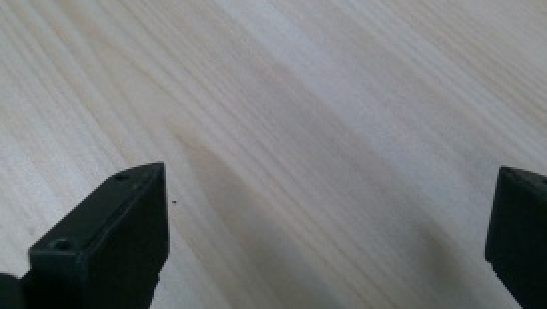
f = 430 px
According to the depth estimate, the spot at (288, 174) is 12.8 centimetres from the camera.
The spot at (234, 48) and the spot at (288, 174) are 4.6 centimetres apart.
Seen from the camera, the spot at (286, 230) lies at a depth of 12.3 centimetres.
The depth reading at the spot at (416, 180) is 12.4 centimetres.
